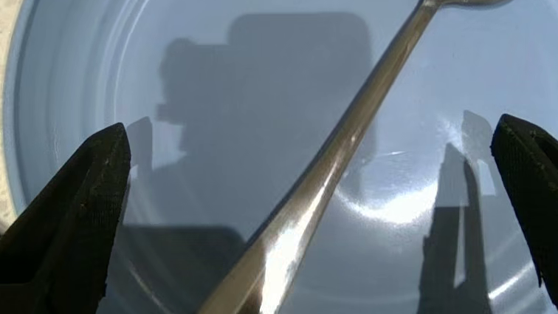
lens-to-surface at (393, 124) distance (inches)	5.8
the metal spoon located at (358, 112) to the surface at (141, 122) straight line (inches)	2.6
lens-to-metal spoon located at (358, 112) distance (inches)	5.6
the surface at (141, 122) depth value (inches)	5.8
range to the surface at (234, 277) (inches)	5.1
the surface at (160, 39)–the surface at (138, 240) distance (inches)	2.5
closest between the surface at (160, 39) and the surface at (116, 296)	surface at (116, 296)
